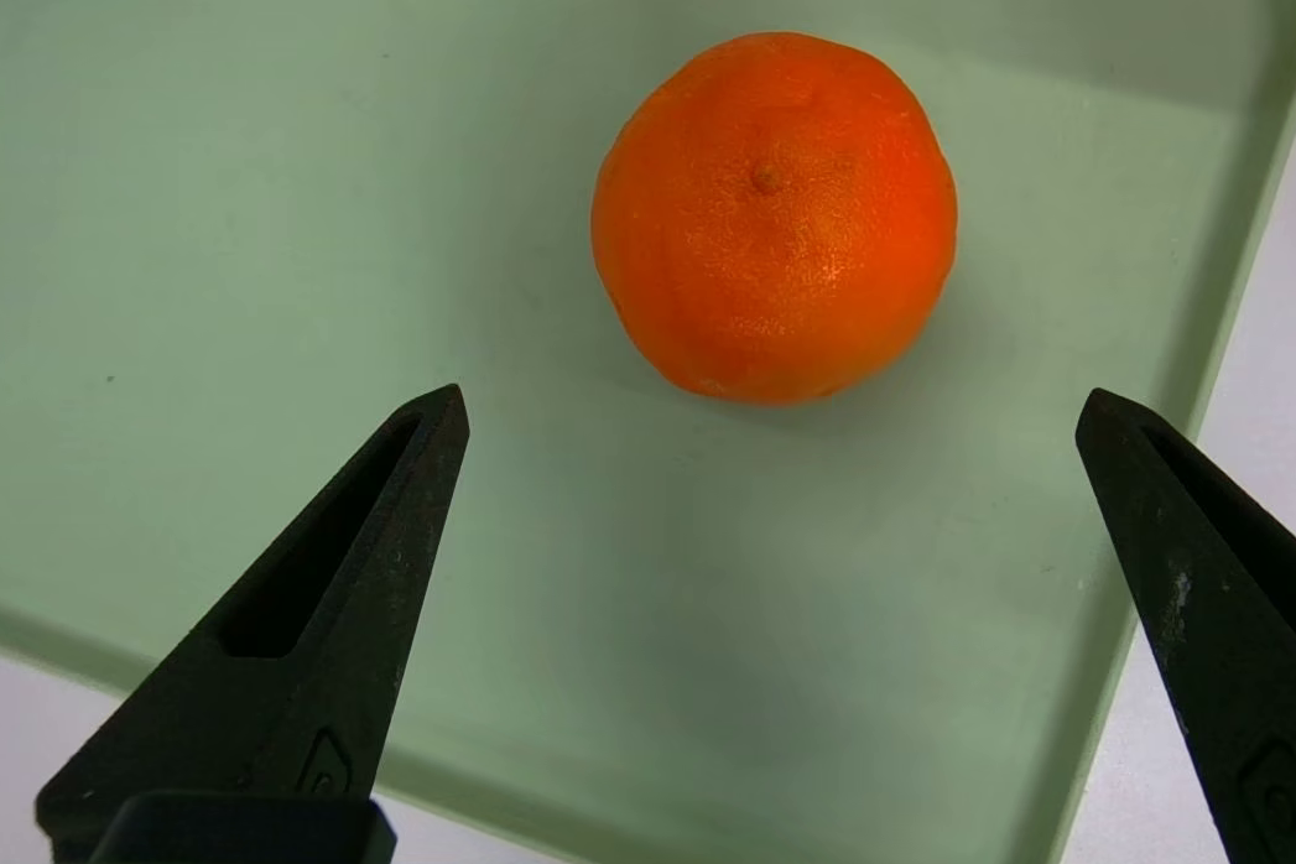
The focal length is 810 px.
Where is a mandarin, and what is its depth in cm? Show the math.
Pixel: (773, 217)
Opposite edges: (696, 57), (853, 382)
Size in the image = √((853 − 696)² + (382 − 57)²) = 361 px
Real size ≈ 6.7 cm
Distance = focal length × real size ÷ size in the image = 810 × 6.7 ÷ 361 = 15.0 cm
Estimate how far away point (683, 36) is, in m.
0.209
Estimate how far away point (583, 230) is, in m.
0.215
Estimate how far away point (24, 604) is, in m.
0.248
